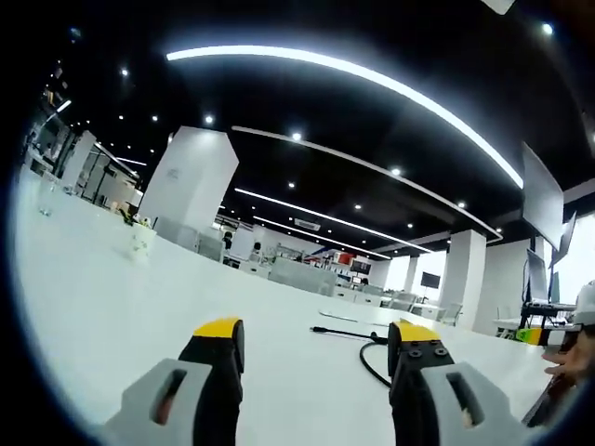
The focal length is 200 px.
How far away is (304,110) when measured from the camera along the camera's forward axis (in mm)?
2456

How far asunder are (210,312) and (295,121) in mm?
3040

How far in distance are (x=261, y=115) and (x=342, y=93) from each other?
1.381 metres

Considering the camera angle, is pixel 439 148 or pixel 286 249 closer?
pixel 439 148

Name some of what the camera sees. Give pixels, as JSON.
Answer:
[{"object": "cable", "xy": [348, 334]}]

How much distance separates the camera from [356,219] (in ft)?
18.174

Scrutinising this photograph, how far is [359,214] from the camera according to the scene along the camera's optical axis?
17.157ft

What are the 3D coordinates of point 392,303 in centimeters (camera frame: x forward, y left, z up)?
(246.3, -113.1, -106.4)

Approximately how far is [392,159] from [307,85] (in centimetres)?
179.9

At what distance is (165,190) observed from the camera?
2.302m

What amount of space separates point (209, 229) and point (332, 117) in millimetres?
2335

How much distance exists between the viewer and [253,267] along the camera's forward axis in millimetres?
2398

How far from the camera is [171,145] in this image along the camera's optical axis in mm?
2426

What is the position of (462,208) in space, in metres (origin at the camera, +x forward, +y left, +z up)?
(2.926, -2.856, 0.371)

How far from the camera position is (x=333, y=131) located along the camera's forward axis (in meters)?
2.747

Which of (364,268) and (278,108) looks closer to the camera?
(278,108)

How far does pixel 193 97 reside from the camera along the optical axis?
7.524ft

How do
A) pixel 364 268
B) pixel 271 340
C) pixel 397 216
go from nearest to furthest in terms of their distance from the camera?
pixel 271 340 → pixel 397 216 → pixel 364 268
